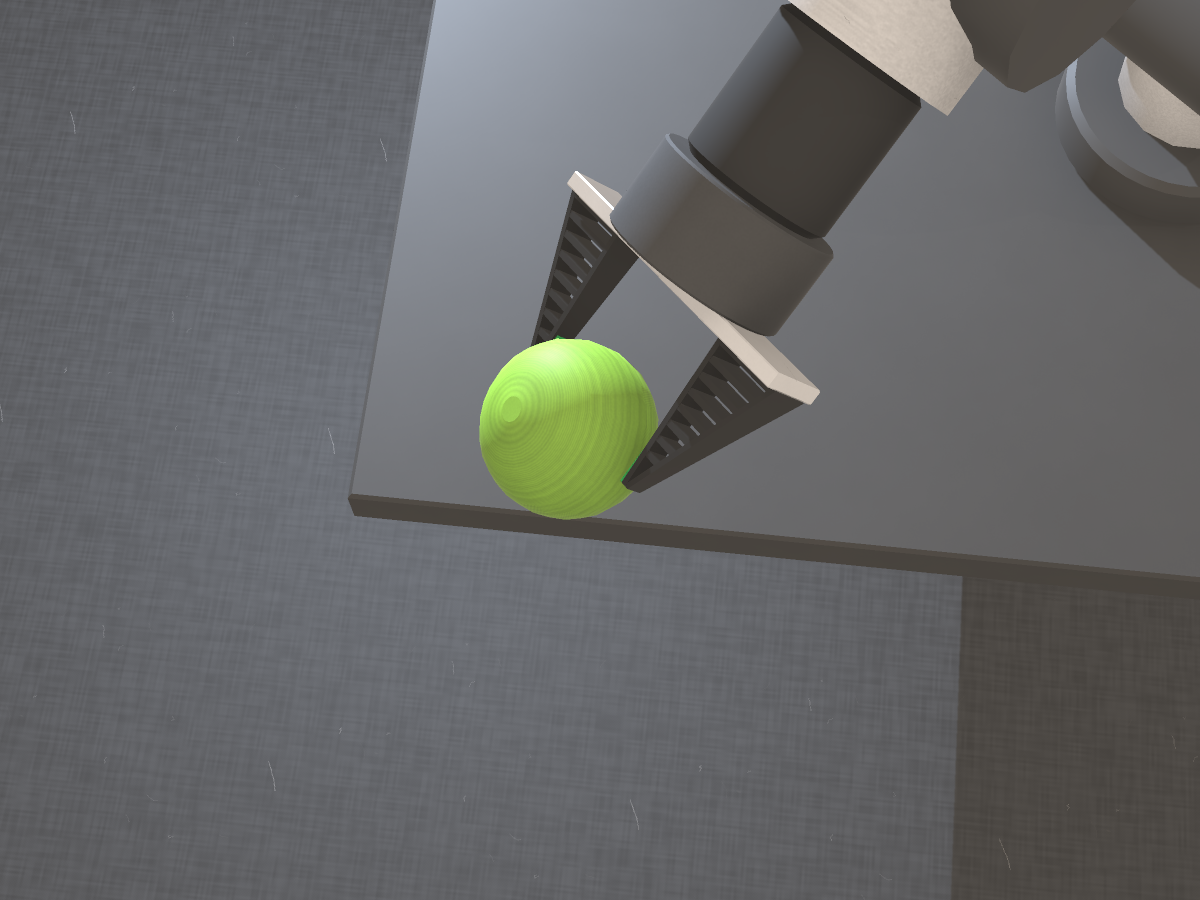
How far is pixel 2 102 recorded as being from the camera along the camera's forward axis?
2138 mm

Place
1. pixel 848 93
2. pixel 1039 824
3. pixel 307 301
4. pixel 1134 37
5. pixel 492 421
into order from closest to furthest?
pixel 848 93 < pixel 492 421 < pixel 1134 37 < pixel 1039 824 < pixel 307 301

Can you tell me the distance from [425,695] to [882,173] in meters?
1.010

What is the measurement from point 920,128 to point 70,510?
121.5cm

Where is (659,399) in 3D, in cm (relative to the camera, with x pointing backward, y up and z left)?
(-94.8, 2.6, -3.1)

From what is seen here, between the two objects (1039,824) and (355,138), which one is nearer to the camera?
(1039,824)

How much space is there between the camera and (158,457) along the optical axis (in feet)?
6.452

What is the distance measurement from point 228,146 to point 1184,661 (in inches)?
46.89

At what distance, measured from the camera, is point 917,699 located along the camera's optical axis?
185.6 cm

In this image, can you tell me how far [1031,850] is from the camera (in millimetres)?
1798

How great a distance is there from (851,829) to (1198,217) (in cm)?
97.4

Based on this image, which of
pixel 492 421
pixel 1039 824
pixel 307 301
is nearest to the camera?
pixel 492 421

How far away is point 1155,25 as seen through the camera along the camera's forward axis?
2.913ft

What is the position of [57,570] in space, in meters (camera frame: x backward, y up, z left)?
(-1.919, -0.126, 0.566)

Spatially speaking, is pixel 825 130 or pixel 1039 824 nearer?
pixel 825 130

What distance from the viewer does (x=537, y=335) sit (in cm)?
66.7

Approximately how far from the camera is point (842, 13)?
56.9 centimetres

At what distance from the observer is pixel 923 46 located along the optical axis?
56.9 cm

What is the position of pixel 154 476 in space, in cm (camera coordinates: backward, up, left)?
(-195.8, -2.8, 47.4)

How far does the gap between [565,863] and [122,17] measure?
3.700ft

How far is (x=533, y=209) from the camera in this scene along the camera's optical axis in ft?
3.251

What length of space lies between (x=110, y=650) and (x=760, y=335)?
140.8 centimetres
